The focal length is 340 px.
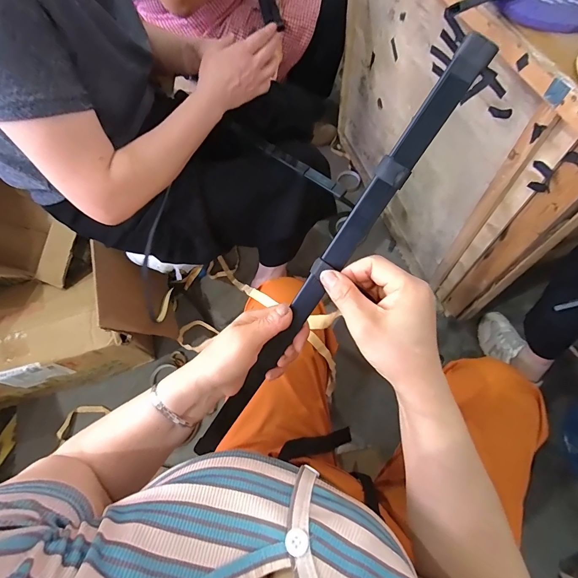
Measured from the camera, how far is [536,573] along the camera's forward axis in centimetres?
71.8

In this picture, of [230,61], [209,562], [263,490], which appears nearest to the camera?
[209,562]

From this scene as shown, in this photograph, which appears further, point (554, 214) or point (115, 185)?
point (554, 214)

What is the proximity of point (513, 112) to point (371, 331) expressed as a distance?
51.4cm

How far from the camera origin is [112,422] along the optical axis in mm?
327

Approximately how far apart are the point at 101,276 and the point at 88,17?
48.6 cm

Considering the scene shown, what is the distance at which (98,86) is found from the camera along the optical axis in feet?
1.49

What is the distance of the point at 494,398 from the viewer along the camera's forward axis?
42.3 cm

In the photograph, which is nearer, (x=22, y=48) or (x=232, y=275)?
(x=22, y=48)

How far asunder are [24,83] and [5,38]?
3.9 centimetres

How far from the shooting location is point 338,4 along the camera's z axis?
3.408 ft

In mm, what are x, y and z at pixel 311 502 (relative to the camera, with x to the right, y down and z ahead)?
(16, 157, 246)

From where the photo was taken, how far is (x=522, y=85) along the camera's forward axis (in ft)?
1.66

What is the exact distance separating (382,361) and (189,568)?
0.18 meters

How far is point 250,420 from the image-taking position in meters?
0.48

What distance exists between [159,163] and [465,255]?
2.174ft

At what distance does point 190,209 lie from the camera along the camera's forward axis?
649mm

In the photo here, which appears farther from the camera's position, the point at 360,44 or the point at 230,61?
the point at 360,44

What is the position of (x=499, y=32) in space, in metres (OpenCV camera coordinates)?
(0.311, -0.379, 0.495)

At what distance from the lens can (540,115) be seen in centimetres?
47.4

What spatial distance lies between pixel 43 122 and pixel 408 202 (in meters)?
0.83

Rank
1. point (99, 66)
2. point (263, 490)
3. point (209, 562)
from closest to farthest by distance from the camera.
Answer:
point (209, 562)
point (263, 490)
point (99, 66)

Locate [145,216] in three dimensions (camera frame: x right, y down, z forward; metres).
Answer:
(-0.269, -0.136, 0.628)
